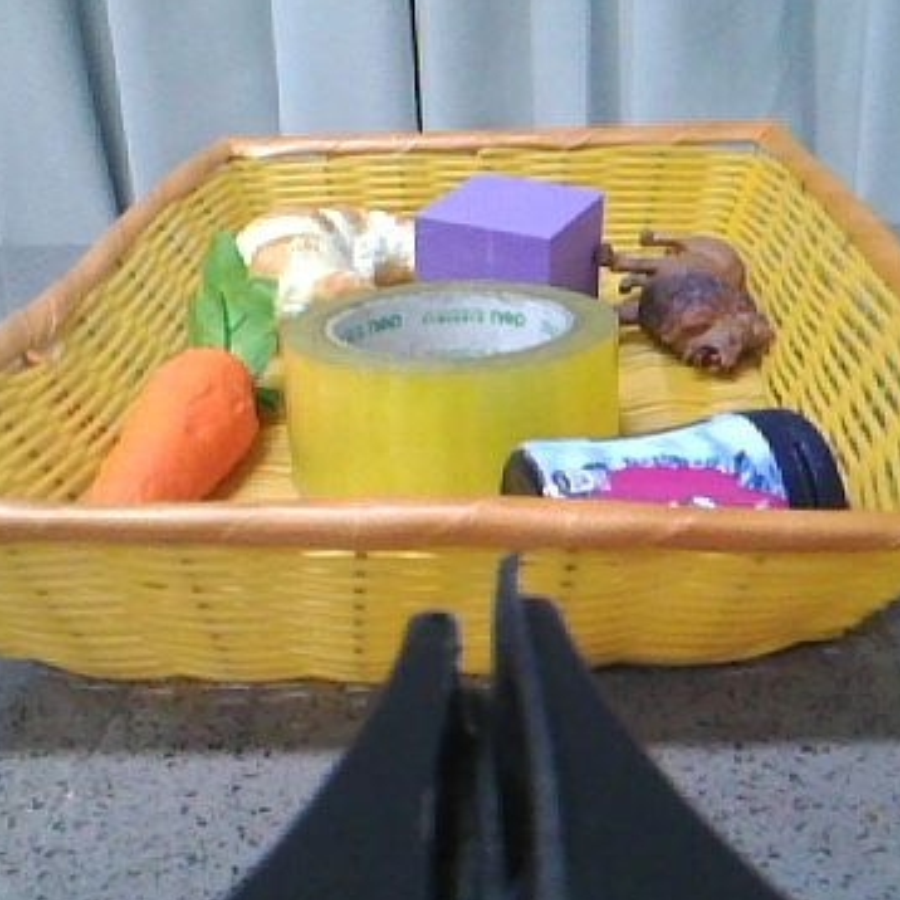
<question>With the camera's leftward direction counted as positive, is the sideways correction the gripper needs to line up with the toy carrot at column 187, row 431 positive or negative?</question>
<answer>Positive.</answer>
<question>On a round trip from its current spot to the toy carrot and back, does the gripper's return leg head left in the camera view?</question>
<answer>No.</answer>
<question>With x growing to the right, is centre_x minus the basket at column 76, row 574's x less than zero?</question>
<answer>No.</answer>
